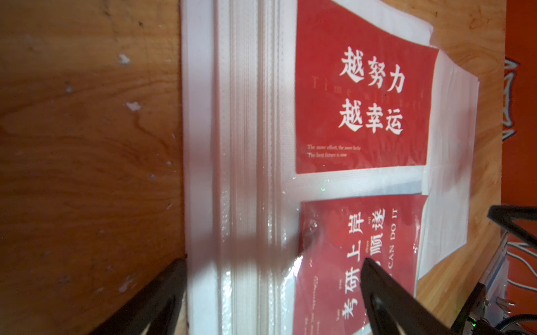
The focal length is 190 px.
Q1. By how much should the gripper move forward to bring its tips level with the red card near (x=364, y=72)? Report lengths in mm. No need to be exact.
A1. 74 mm

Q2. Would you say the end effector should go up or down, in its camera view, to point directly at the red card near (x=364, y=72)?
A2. up

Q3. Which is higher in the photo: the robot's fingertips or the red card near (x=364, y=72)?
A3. the red card near (x=364, y=72)

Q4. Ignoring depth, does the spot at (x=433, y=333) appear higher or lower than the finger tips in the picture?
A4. lower

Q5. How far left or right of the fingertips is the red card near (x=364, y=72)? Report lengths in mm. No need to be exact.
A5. 63 mm right

